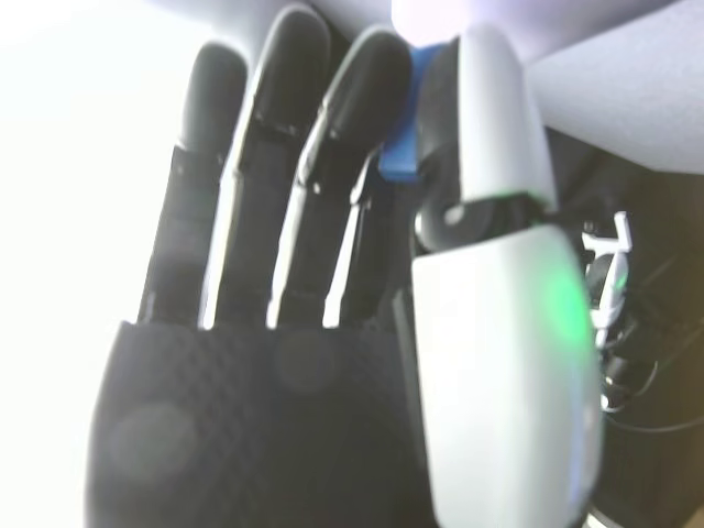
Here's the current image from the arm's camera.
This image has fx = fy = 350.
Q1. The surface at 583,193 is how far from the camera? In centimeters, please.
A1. 68.6

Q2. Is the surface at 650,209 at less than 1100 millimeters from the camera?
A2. Yes

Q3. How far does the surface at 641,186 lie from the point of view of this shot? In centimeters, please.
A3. 67.6

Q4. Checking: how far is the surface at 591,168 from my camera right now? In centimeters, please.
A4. 67.0

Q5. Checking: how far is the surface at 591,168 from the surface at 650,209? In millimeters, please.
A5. 156

